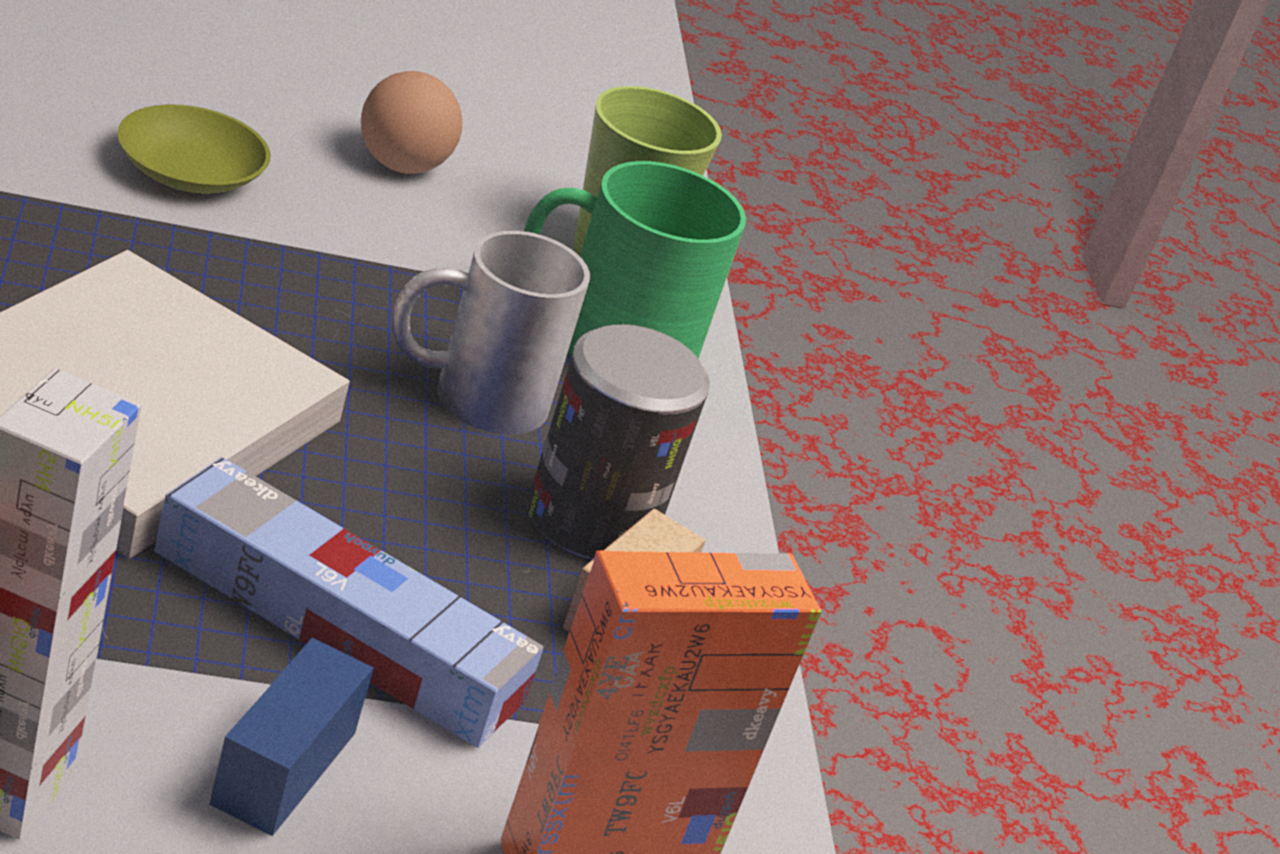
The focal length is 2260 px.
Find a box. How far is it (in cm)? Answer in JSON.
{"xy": [348, 599], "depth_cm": 107.7}
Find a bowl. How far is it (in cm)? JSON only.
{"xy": [193, 147], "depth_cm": 144.1}
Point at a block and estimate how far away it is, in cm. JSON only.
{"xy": [290, 736], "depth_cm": 98.8}
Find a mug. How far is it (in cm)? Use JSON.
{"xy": [647, 258], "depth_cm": 131.3}
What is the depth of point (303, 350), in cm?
130.0
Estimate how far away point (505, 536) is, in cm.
121.2
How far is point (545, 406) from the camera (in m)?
1.294
